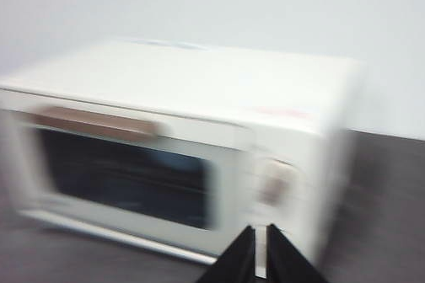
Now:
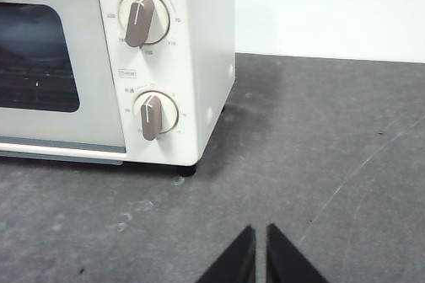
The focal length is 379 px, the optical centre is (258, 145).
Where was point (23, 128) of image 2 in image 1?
[172, 234]
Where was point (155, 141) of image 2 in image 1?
hidden
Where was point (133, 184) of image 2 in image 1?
out of view
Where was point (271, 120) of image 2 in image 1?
[376, 223]
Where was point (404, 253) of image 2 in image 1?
out of view
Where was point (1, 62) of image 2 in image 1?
[163, 189]
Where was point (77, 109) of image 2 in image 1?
[215, 228]
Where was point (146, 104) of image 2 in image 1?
hidden
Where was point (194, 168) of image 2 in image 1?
hidden
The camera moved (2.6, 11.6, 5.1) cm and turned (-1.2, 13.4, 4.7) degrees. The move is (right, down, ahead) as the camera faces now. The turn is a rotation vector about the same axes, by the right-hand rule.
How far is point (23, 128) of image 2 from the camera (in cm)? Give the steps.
Match in image 1: (172, 234)
Lens distortion: small
With the camera's turn undone = (172, 234) rotated by (1.2, -13.4, -4.7) degrees = (81, 244)
Disparity in y = 244 - 128 = 116 px
Pixels from centre = 244 - 145 = 99 px
Depth = (focal length * move down - pixels from centre * move ahead) / disparity = (379 * 11.6 - 99 * 5.1) / 116 = (4396.4 - 504.9) / 116 = 3891.5 / 116 = 33.5 cm
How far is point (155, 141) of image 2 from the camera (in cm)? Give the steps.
Match in image 1: hidden, so can't triangulate
Depth by eye ~ 32.6 cm
